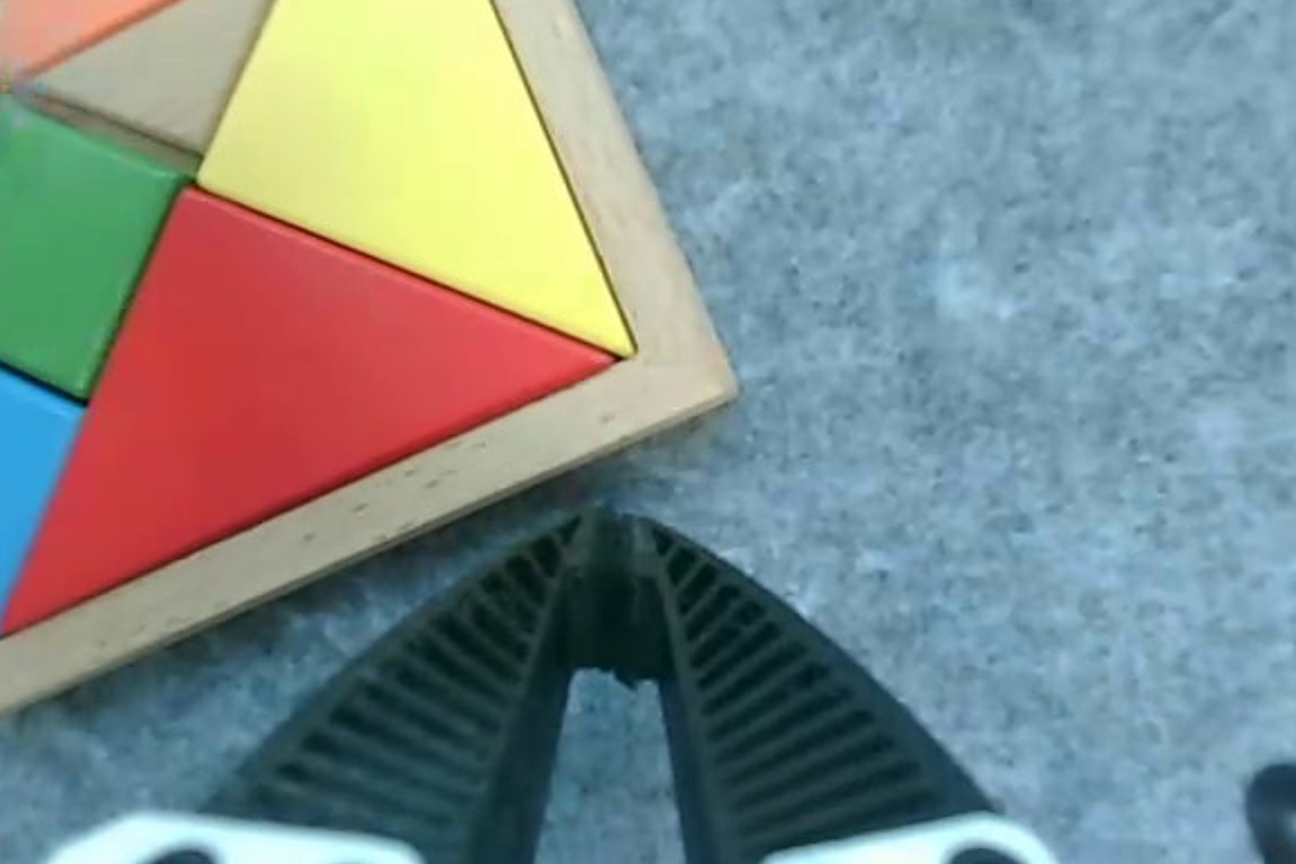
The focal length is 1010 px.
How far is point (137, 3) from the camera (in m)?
0.15
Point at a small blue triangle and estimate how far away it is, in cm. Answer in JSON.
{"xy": [7, 428], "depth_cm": 14.3}
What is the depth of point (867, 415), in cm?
13.4
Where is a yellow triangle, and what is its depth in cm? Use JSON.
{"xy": [379, 130], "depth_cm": 14.0}
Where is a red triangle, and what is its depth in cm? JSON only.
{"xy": [285, 365], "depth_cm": 13.8}
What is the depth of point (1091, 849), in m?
0.12
